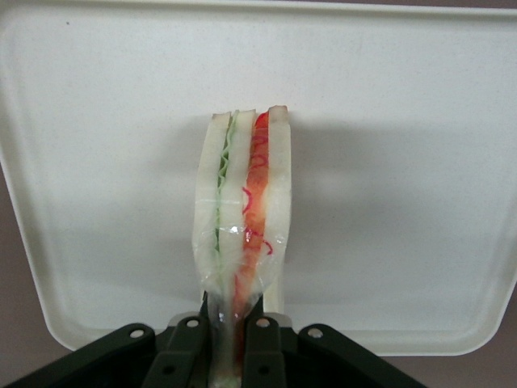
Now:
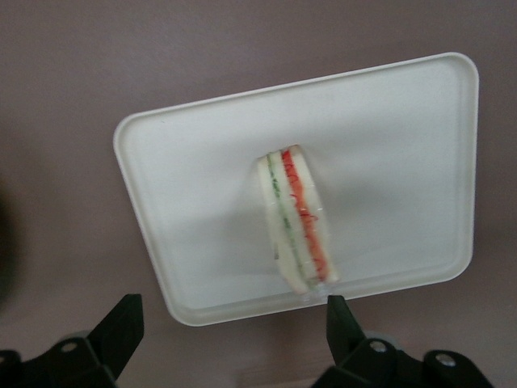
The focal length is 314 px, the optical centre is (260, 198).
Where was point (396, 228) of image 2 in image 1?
[403, 271]
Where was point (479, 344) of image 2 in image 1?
out of view
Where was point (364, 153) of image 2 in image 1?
[387, 151]
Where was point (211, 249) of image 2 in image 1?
[124, 248]
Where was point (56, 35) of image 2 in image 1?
out of view
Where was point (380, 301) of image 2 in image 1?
hidden
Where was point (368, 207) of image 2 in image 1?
[372, 234]
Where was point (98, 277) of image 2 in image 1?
out of view
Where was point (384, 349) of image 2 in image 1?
on the gripper
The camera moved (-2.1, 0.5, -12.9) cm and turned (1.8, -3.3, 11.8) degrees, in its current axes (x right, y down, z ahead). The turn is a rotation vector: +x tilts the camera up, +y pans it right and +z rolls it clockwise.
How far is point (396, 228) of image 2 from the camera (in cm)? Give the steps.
Same point in image 1: (403, 271)
Lens distortion: small
Without the rotation = (403, 271) rotated by (-1.8, 3.3, -11.8) degrees = (440, 250)
Shift in x = 440 − 396 = 44 px
Pixels from centre = 440 − 260 = 180 px
Depth = (focal length × move right − pixels from centre × move ahead) ÷ shift = (314 × (-2.1) − 180 × (-12.9)) ÷ 44 = (-659.4 − (-2322)) ÷ 44 = 1662.6 ÷ 44 = 37.8 cm
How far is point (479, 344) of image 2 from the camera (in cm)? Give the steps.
Same point in image 1: out of view, so can't triangulate
Estimated depth ≈ 43.4 cm
